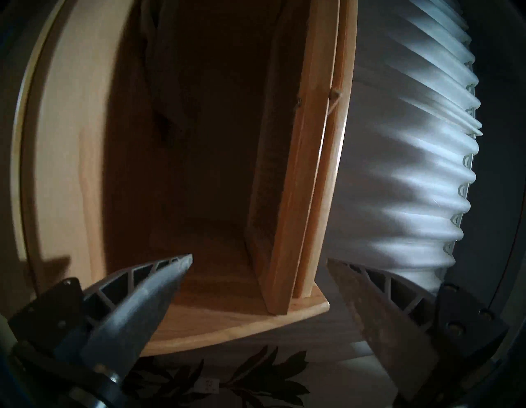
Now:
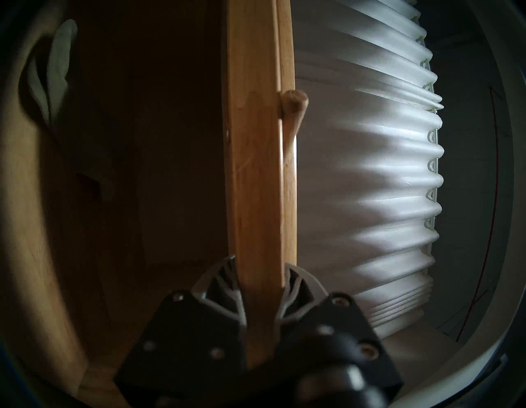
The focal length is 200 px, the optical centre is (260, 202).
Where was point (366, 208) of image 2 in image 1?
[391, 217]
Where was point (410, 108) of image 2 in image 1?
[450, 128]
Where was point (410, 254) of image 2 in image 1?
[423, 274]
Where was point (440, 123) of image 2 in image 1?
[476, 150]
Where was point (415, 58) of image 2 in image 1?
[462, 81]
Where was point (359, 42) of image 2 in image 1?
[411, 54]
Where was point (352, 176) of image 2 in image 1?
[383, 183]
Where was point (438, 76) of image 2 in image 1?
[482, 103]
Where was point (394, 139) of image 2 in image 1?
[430, 155]
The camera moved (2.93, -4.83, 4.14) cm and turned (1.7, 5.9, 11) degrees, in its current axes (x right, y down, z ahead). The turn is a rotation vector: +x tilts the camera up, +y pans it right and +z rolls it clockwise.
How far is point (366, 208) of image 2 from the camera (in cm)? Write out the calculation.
Match in image 1: (391, 217)
Lens distortion: too large to triangulate
Depth by eye ≈ 127.1 cm
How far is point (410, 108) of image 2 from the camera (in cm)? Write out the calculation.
Match in image 1: (450, 128)
Lens distortion: too large to triangulate
Depth by eye ≈ 126.8 cm
